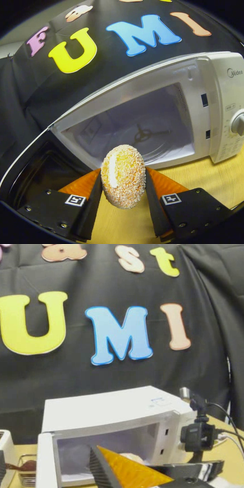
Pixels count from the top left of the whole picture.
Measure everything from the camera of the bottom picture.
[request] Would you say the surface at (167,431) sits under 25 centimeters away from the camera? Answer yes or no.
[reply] no
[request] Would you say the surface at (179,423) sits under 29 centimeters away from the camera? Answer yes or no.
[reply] no
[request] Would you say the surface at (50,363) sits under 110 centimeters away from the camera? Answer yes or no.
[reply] yes
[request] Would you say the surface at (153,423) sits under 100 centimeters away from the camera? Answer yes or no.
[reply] yes
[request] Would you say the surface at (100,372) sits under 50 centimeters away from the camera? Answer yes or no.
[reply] no
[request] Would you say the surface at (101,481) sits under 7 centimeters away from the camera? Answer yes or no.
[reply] no
